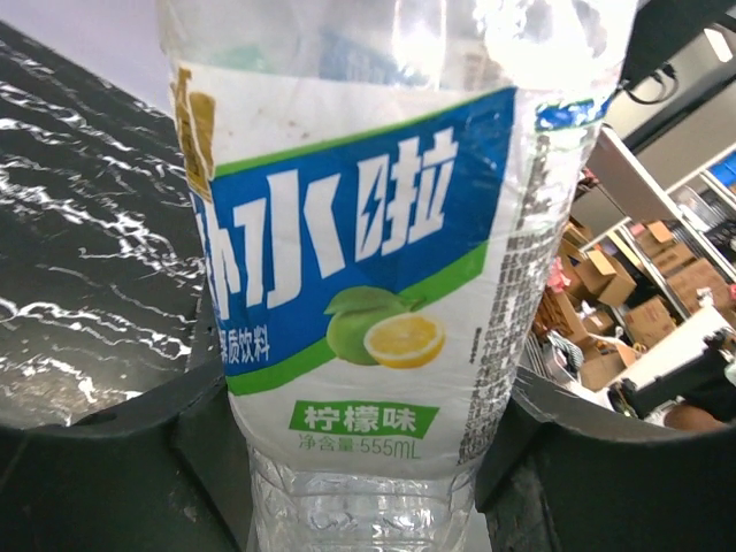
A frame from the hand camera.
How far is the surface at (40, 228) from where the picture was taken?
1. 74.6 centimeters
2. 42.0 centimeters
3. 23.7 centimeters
2

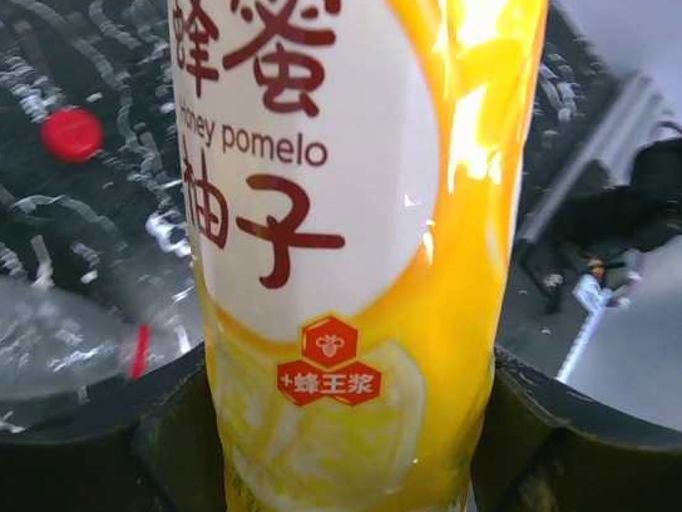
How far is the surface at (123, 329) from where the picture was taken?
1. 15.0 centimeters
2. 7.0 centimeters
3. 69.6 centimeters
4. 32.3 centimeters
4

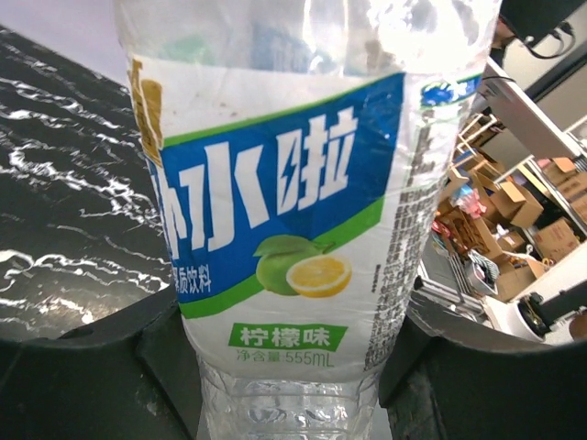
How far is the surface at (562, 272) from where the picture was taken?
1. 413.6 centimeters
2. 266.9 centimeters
2

